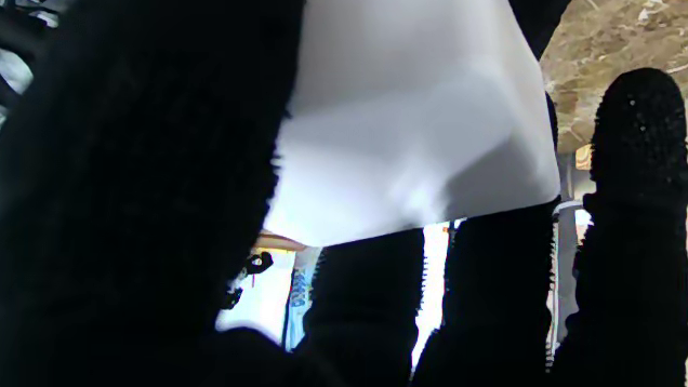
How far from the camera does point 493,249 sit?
0.125 m

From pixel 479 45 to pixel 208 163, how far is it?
41 mm

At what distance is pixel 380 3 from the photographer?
8.5 cm

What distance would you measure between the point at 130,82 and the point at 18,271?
0.064 feet

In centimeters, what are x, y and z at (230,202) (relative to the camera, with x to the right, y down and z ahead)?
(-1.1, 0.1, 6.6)

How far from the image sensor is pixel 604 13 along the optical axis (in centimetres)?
55.6

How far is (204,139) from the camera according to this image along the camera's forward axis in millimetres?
64

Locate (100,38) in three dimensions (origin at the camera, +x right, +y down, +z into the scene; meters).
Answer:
(-0.024, -0.015, 0.061)

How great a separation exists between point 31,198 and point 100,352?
1.5 centimetres

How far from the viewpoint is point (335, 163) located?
0.097 m

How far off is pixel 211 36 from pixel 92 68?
0.012m

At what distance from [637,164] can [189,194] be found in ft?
0.294

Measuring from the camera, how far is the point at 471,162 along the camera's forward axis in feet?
0.319

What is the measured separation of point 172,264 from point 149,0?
0.027m

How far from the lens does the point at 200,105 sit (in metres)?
0.064

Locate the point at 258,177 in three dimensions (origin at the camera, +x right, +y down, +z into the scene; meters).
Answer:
(-0.009, -0.002, 0.068)

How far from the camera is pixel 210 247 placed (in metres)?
0.064

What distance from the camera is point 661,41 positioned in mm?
593
